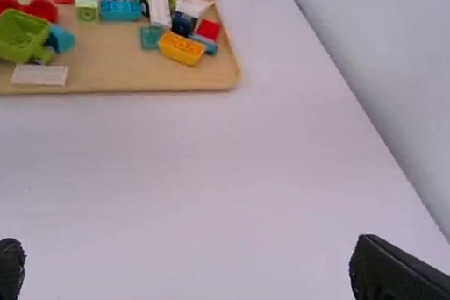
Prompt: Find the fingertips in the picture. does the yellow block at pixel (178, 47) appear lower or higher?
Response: higher

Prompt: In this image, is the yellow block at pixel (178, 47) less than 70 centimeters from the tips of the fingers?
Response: yes

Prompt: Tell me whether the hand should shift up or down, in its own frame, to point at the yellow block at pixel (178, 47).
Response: down

